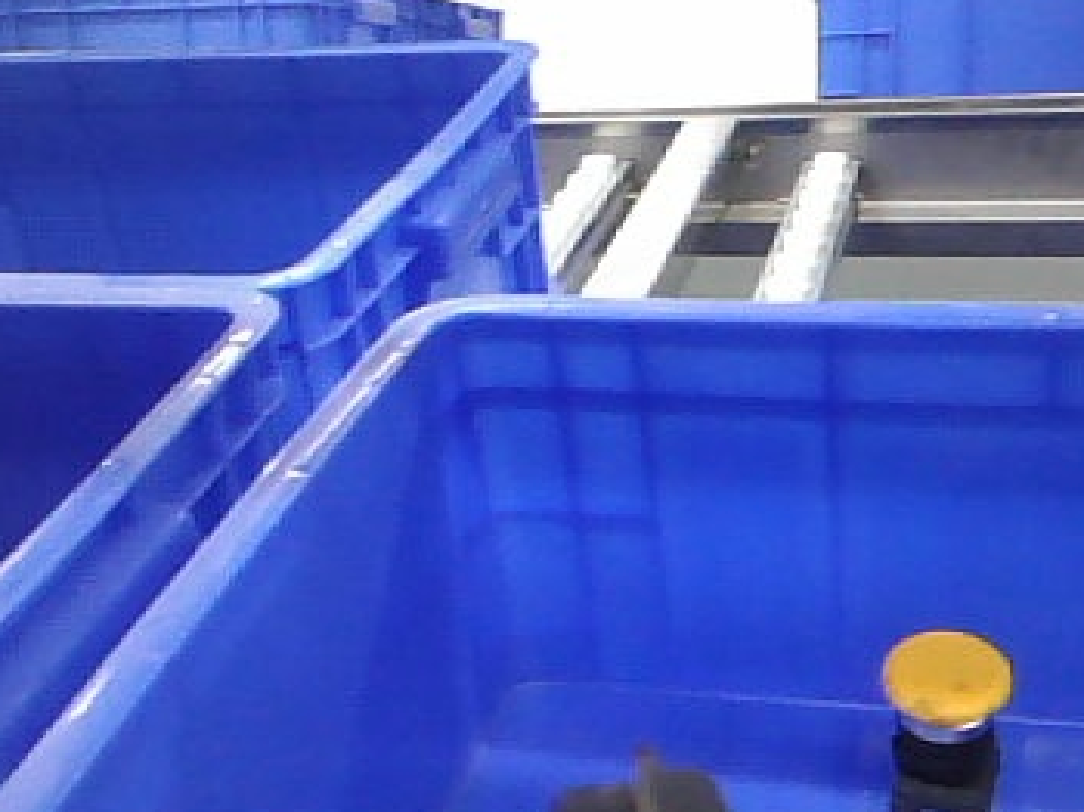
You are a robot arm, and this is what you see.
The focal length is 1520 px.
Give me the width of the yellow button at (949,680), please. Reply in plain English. 37 millimetres
